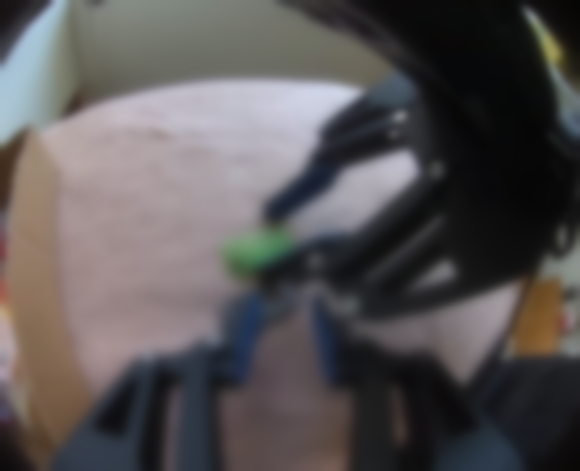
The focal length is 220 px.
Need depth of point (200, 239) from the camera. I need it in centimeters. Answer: 14 cm
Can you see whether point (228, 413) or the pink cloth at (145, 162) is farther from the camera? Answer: The pink cloth at (145, 162)
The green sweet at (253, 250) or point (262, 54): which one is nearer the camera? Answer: The green sweet at (253, 250)
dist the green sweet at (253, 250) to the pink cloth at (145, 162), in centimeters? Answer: 11 cm
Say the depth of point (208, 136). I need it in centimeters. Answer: 16 cm
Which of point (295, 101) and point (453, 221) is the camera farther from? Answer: Point (295, 101)
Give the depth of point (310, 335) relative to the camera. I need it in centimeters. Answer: 13 cm
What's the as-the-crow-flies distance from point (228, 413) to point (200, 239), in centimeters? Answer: 11 cm
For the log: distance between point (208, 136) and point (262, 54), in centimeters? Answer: 56 cm
